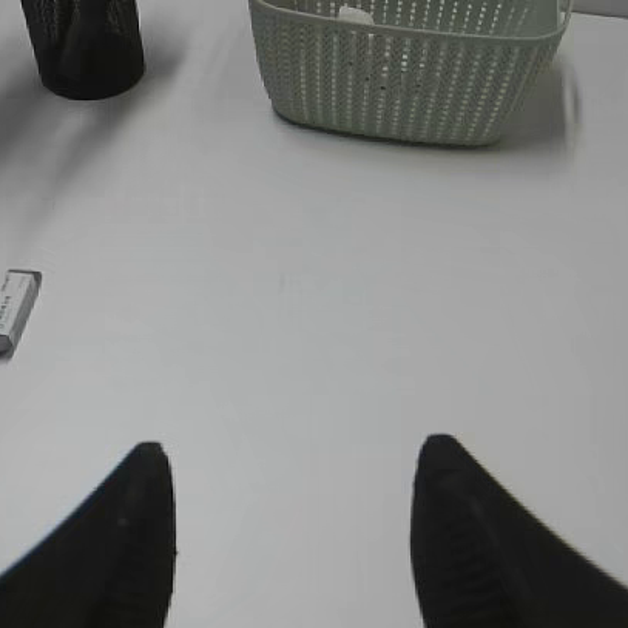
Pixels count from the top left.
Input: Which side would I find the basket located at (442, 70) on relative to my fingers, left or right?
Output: right
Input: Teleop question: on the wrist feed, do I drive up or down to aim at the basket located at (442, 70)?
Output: up
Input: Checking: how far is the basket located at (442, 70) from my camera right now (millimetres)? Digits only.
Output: 462
